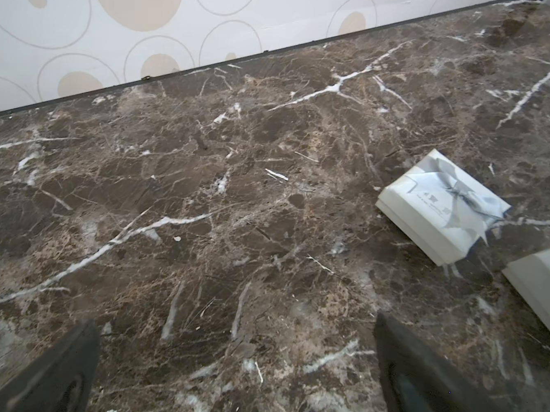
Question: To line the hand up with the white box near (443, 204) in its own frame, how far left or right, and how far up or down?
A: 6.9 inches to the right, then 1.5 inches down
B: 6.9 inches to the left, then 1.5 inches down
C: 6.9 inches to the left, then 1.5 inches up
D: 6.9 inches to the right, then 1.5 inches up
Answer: A

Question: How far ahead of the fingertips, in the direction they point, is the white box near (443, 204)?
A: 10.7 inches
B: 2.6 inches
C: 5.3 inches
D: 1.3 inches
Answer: C

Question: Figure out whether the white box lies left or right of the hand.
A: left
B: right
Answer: B

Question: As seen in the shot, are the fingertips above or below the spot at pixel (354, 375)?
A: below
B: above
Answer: B

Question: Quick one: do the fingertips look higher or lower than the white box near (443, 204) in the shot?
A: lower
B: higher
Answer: A

